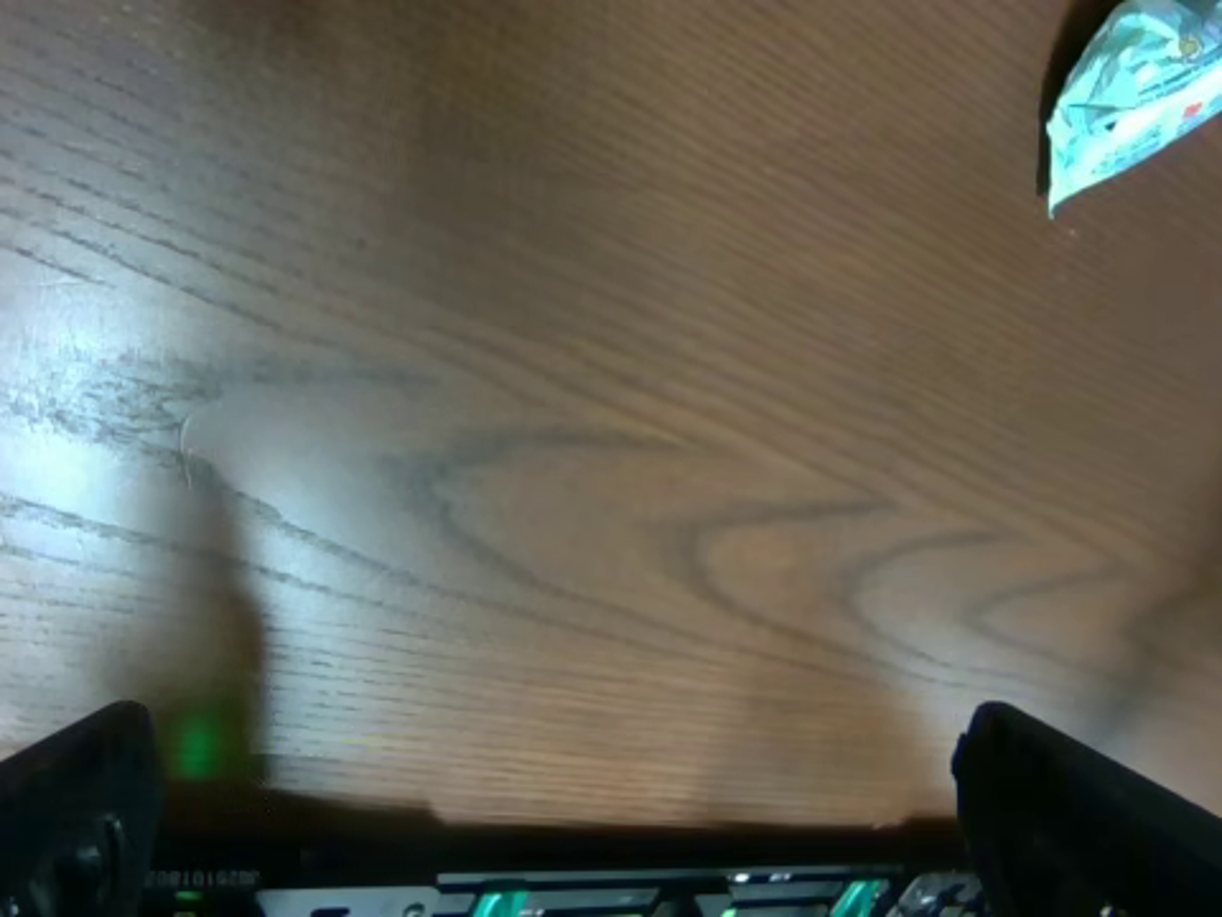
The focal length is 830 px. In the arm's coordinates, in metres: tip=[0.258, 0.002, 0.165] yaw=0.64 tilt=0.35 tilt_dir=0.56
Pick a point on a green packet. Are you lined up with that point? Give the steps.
Green packet: pixel (1182, 54)
Going straight down, the gripper lands at: (341, 310)
Offset right in the picture ~ 0.298 m
Offset up in the picture ~ 0.069 m
Picture right, in the arm's axes = (cos(yaw), sin(yaw)) = (cos(0.64), sin(0.64)) = (0.802, 0.597)
Picture up, in the arm's axes = (-sin(yaw), cos(yaw)) = (-0.597, 0.802)
Move = offset right * picture right + offset up * picture up = 0.298 * (0.802, 0.597) + 0.069 * (-0.597, 0.802) = (0.198, 0.233) m
Target = tip + move = (0.258, 0.002) + (0.198, 0.233) = (0.456, 0.235) m
Distance to move = sqrt(0.198**2 + 0.233**2) = 0.306 m
Lined up (within 0.02 m)? 0.306 >= 0.02, so no
